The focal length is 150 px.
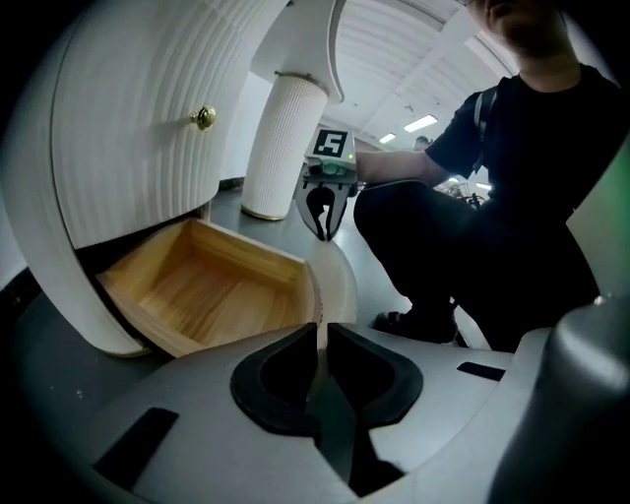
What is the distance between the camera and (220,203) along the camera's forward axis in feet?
2.53

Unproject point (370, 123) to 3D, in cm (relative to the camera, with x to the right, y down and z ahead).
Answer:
(175.1, -427.0, 391.5)

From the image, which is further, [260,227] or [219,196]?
[219,196]

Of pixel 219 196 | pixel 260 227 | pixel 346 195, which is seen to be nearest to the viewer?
pixel 346 195

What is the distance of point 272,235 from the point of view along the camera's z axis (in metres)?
0.68

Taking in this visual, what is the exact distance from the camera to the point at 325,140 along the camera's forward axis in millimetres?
218

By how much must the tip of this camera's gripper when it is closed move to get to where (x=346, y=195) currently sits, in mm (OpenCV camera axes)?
(41, -148, 132)

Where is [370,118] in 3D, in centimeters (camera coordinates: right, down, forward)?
(165.1, -418.0, 361.8)

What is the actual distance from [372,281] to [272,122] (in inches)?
34.12

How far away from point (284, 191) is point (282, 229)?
204 mm

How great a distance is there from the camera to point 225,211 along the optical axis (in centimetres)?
72.2

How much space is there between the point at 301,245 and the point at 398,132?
17.635 feet

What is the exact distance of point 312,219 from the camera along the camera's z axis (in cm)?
24.4

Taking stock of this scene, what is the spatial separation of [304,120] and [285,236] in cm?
56.6

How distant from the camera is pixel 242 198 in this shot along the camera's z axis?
768mm

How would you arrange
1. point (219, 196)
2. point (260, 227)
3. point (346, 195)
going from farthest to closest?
point (219, 196), point (260, 227), point (346, 195)

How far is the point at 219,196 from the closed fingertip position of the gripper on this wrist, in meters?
1.06

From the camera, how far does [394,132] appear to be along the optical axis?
3726 mm

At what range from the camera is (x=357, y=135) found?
523.0 centimetres

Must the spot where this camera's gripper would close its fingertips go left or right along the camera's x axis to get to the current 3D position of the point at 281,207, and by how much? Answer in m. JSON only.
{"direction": "left", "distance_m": 0.211}

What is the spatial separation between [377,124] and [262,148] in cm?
528.7

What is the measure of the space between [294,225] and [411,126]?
398.7 centimetres

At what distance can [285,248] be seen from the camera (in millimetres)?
637

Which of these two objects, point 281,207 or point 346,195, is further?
point 281,207

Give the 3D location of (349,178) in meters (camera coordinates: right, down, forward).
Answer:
(0.055, -0.126, 0.241)
